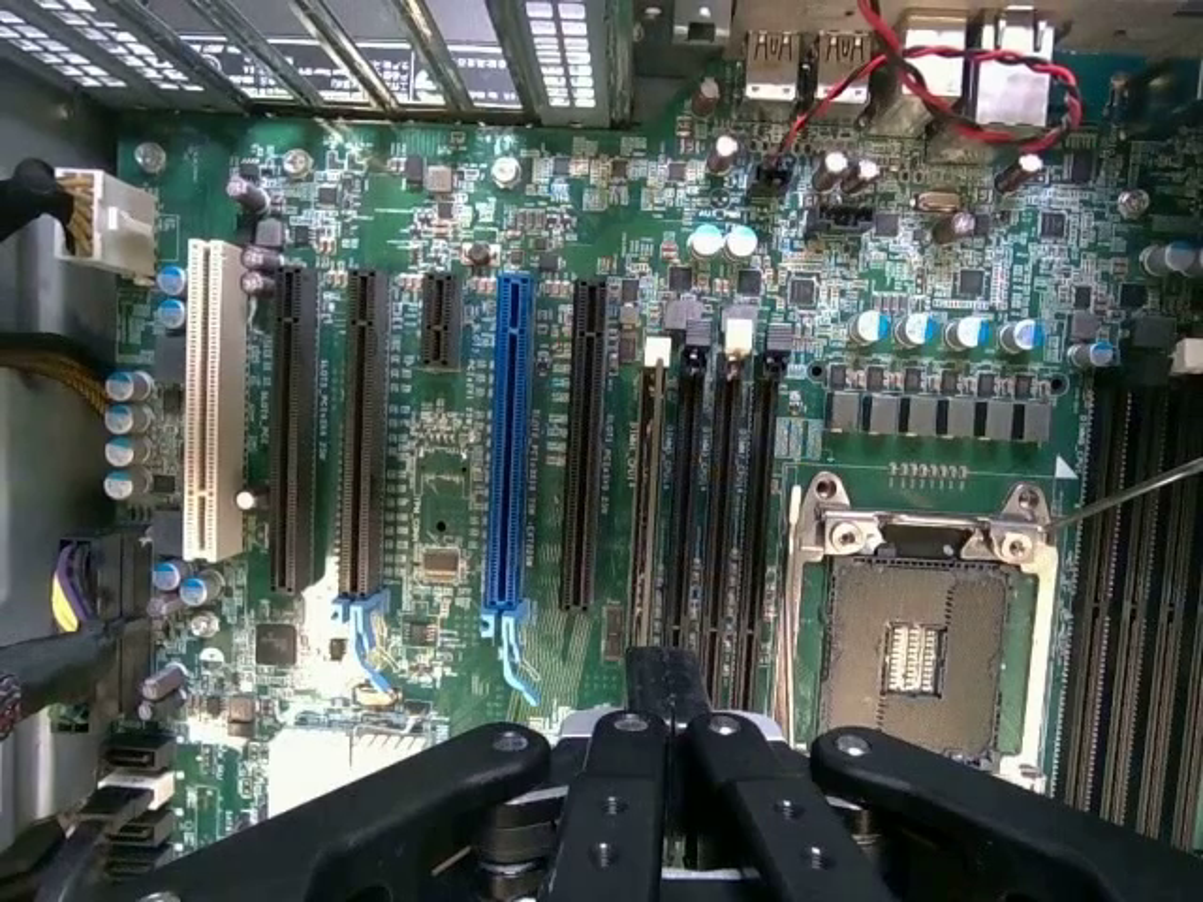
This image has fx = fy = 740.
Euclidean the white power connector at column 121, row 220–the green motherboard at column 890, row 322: 20.4 cm
